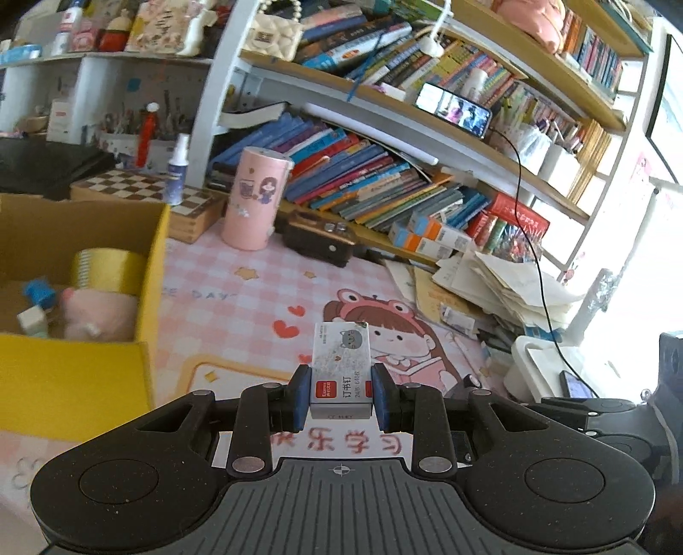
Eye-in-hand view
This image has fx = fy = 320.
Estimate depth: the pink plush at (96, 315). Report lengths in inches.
7.3 inches.
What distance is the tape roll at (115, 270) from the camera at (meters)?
0.240 meters.
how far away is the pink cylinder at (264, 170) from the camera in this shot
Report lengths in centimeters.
44.2 centimeters.
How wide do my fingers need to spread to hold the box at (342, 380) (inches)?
0.9 inches.
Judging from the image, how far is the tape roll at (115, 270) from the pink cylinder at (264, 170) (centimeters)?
27.6 centimeters.
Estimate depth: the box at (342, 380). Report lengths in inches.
4.8 inches.
